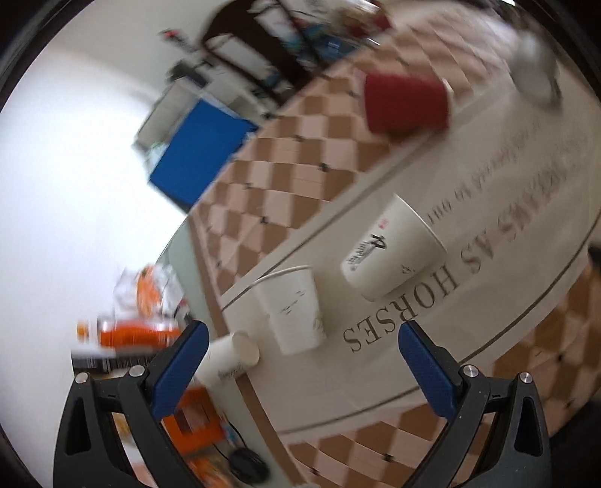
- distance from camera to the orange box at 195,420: 12.1 inches
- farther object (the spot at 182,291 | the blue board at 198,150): The blue board at 198,150
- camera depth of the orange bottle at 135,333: 13.6 inches
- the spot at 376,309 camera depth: 9.8 inches
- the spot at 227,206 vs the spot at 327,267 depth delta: 5.1 inches
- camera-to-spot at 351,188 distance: 11.4 inches
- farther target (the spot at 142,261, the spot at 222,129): The spot at 222,129
